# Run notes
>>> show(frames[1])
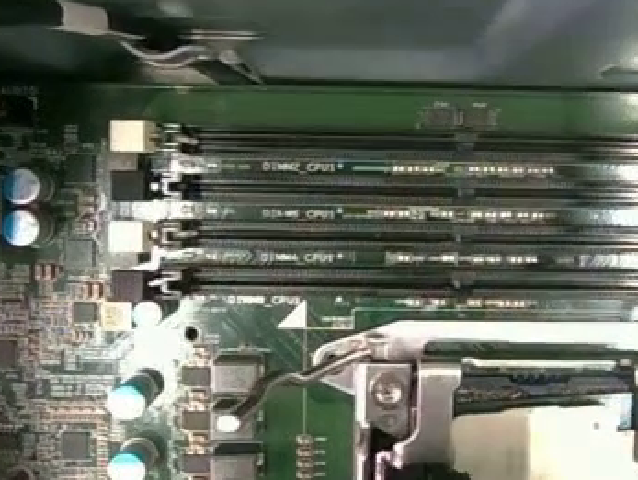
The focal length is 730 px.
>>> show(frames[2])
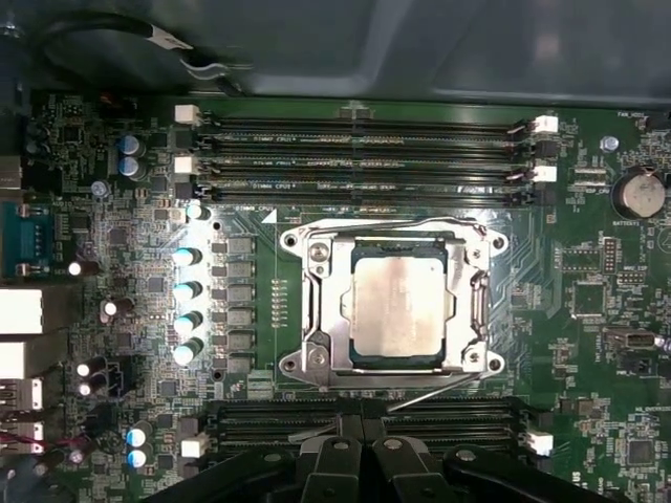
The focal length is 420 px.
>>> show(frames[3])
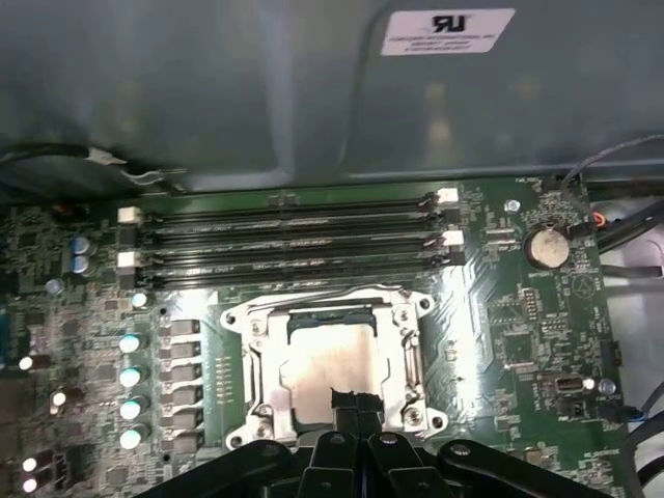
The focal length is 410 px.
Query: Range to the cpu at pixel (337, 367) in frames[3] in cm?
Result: Around 19.1 centimetres.
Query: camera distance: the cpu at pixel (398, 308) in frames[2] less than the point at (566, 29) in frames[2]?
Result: No
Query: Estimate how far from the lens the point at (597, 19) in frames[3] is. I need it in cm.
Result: The depth is 10.5 centimetres.
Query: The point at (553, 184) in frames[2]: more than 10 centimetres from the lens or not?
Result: Yes
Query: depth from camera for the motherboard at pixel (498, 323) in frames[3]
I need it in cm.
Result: It's about 20.8 centimetres away.
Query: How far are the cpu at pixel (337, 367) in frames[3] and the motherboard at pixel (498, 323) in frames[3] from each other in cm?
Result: ~8.5 centimetres
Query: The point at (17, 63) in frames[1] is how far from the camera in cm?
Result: Depth: 15.4 centimetres.
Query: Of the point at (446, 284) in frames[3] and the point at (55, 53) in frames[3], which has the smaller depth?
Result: Pretty sure it's the point at (55, 53) in frames[3].
